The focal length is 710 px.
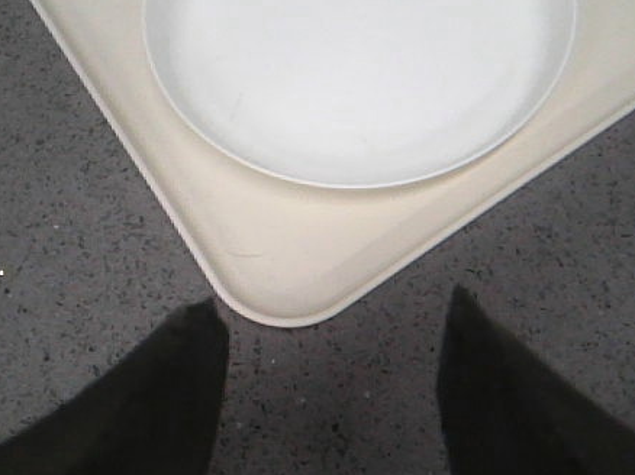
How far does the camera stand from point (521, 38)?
30.6cm

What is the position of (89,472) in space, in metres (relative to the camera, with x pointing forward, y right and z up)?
(0.074, -0.023, -0.024)

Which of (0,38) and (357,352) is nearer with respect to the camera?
(357,352)

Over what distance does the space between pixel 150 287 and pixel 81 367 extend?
0.124 ft

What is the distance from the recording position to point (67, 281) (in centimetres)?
28.7

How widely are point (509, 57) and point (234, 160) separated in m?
0.13

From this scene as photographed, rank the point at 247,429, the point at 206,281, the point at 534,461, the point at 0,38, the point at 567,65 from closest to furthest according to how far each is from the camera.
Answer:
the point at 534,461
the point at 247,429
the point at 206,281
the point at 567,65
the point at 0,38

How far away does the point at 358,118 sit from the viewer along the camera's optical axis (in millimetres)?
299

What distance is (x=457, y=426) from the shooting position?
11.2 cm

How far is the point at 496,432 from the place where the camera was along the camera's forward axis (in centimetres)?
9.6

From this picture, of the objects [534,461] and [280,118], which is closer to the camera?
[534,461]

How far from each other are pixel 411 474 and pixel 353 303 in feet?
0.21

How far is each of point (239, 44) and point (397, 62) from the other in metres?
0.07

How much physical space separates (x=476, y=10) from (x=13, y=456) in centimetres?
28.8

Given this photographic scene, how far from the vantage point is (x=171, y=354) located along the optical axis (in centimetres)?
10.1

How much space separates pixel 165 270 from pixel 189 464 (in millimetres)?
184

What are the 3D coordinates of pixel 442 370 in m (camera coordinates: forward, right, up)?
(0.122, 0.021, -0.022)

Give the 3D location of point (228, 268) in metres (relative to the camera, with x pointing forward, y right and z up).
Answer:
(0.281, -0.035, -0.012)

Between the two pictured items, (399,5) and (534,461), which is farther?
(399,5)

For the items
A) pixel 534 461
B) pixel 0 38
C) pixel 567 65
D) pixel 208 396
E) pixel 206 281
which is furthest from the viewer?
pixel 0 38

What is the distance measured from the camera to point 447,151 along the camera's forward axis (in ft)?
0.95

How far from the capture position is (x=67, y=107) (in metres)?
0.32

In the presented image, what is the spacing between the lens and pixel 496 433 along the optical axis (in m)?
0.10
